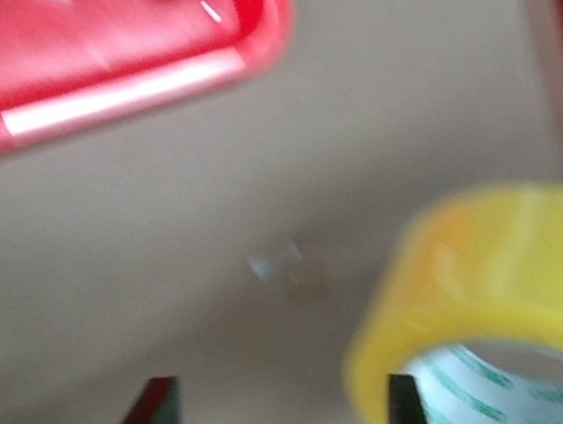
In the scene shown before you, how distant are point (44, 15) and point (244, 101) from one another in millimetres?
118

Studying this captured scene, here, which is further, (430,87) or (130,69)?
(430,87)

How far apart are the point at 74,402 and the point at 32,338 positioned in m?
0.043

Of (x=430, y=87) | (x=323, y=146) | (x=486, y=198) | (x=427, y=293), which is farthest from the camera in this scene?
(x=430, y=87)

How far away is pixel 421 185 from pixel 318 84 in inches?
4.00

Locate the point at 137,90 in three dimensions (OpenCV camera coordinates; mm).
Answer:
(-75, -64, 327)

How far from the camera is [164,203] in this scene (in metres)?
0.360

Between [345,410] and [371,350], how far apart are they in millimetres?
193

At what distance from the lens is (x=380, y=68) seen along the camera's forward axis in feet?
1.325

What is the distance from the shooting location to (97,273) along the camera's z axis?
1.148 ft

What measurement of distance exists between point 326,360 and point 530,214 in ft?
0.684

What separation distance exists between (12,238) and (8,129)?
0.058 meters

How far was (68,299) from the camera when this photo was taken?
0.345 meters

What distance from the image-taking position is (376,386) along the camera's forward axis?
24.5 cm

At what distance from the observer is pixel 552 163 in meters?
0.465

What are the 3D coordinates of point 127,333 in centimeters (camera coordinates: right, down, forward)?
(-8.6, 6.7, 35.9)

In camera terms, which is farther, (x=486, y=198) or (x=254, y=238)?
(x=254, y=238)

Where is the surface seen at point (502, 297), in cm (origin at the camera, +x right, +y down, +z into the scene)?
(7.4, 2.9, 20.5)

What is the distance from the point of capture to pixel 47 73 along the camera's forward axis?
1.080ft

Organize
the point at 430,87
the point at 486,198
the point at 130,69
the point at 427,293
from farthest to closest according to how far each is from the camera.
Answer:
the point at 430,87
the point at 130,69
the point at 486,198
the point at 427,293

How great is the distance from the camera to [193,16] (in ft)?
1.163

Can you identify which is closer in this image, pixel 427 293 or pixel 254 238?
pixel 427 293

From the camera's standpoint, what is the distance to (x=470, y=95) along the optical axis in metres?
0.432
